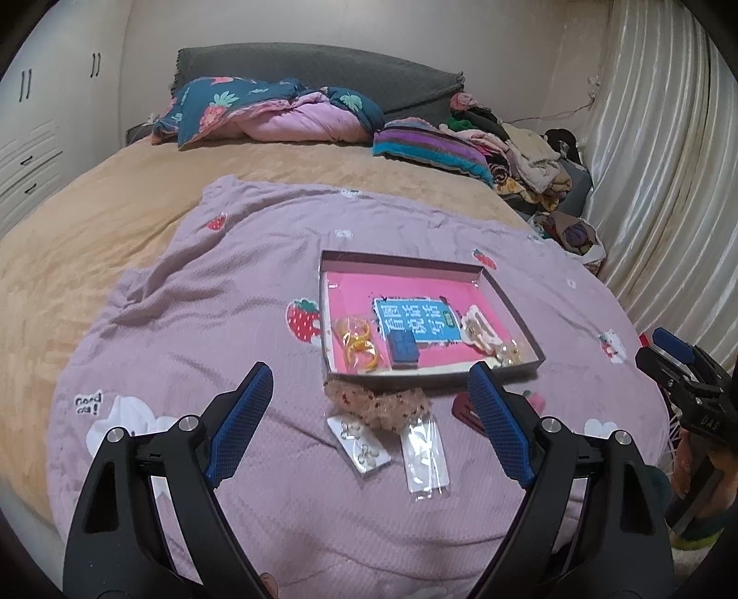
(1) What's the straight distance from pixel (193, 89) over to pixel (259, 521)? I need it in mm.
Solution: Straight line: 1527 millimetres.
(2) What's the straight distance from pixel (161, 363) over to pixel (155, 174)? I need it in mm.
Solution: Straight line: 812 millimetres.
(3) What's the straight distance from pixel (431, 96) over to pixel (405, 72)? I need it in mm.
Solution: Straight line: 263 millimetres.
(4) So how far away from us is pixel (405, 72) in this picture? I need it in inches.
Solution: Maybe 63.1 inches.
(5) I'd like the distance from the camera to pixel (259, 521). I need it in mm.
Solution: About 176 millimetres from the camera.
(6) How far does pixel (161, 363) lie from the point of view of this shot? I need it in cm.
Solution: 25.8 centimetres or so.
